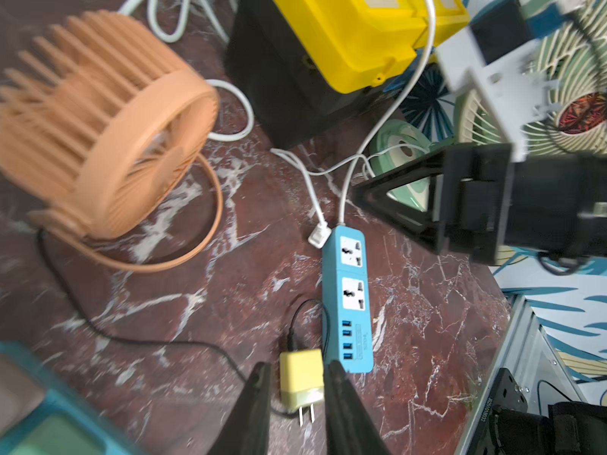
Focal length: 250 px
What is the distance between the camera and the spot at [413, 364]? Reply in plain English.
The depth of the spot at [413, 364] is 36.3 cm.
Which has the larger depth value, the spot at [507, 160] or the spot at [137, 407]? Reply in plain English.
Seen from the camera, of the spot at [507, 160] and the spot at [137, 407] the further one is the spot at [137, 407].
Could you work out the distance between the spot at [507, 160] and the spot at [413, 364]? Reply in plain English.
The actual distance between the spot at [507, 160] and the spot at [413, 364] is close to 31.1 cm.
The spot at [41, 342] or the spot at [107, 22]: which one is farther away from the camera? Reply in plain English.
Checking the spot at [41, 342] against the spot at [107, 22], the farther from the camera turns out to be the spot at [41, 342].
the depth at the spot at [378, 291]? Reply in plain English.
The distance from the camera to the spot at [378, 291] is 37.3 cm.
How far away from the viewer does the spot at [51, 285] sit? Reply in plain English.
The camera sees the spot at [51, 285] at a depth of 19.3 cm.
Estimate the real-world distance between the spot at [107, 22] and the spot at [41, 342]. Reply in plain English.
Taking depth into account, the spot at [107, 22] and the spot at [41, 342] are 20.8 cm apart.
